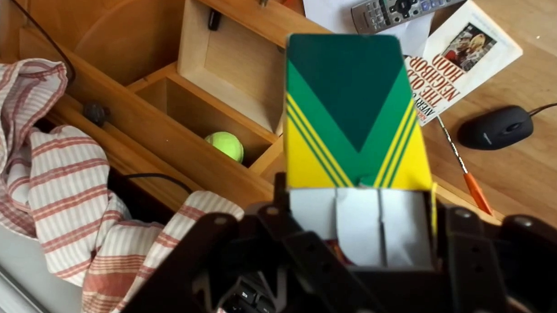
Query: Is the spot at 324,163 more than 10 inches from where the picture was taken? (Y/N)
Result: N
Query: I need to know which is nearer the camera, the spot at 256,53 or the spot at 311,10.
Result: the spot at 256,53
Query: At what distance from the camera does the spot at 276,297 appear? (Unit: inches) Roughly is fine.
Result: approximately 4 inches
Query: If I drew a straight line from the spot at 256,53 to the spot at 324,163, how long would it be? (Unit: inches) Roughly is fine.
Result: approximately 16 inches
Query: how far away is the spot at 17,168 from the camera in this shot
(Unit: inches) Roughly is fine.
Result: approximately 12 inches
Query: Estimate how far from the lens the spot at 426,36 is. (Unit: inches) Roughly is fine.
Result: approximately 19 inches
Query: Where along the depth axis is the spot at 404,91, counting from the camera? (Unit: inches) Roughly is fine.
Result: approximately 6 inches
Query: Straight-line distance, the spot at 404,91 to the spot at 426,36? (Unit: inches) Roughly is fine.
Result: approximately 16 inches
